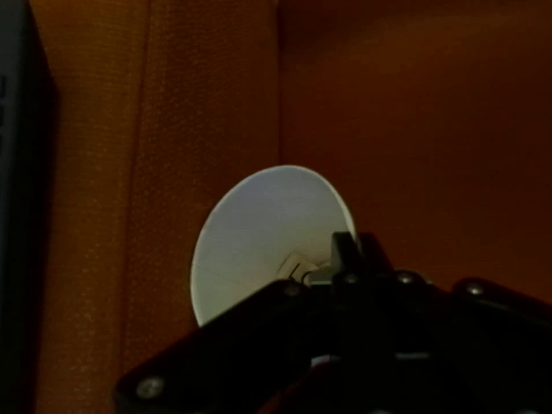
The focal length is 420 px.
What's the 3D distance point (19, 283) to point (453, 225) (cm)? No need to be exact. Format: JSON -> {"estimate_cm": 27}
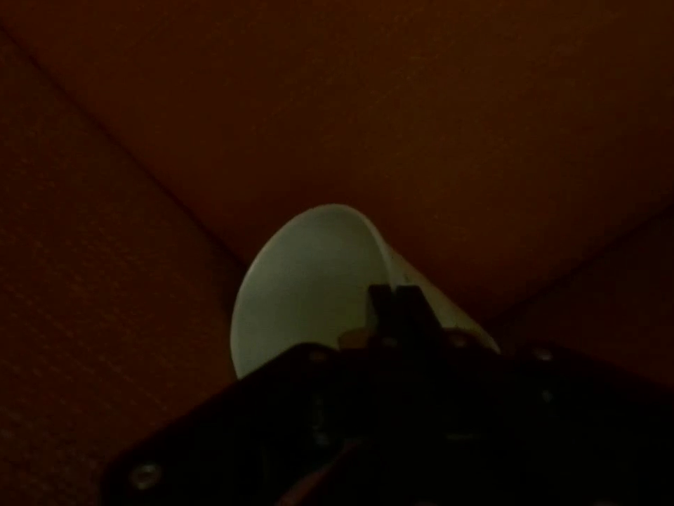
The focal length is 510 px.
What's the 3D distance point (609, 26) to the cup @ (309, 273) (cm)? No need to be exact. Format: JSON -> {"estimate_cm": 16}
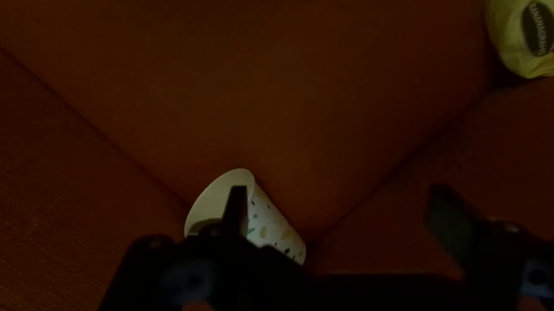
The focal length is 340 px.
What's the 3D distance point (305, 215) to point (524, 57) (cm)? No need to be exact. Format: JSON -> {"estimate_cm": 27}
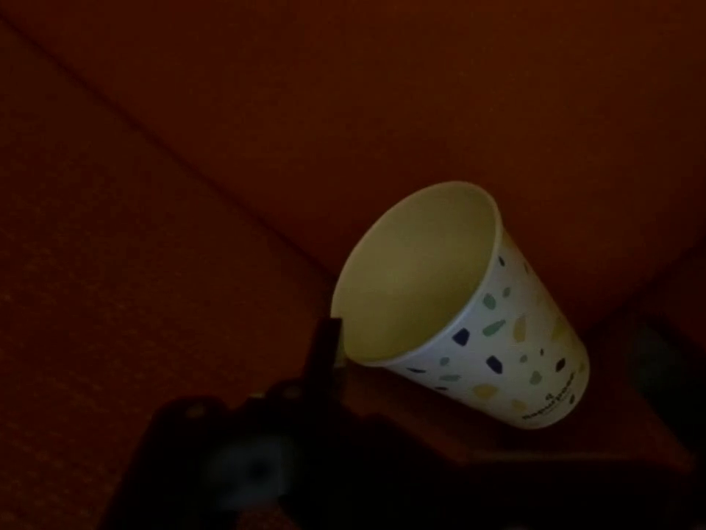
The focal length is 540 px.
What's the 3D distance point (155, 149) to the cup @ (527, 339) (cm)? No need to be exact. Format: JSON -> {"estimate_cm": 18}
